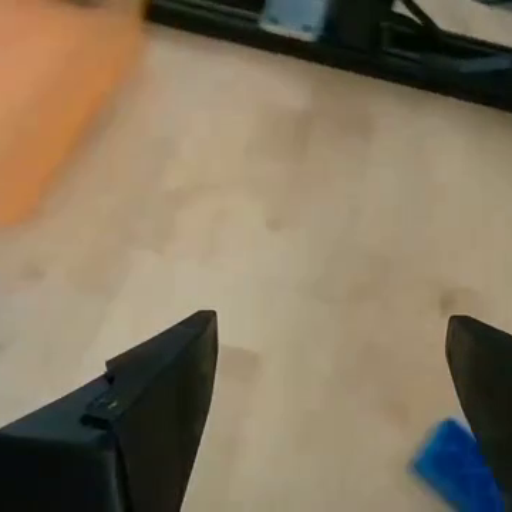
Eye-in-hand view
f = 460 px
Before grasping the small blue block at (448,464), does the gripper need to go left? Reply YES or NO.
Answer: NO
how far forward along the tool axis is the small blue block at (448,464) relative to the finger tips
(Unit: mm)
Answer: about 91 millimetres
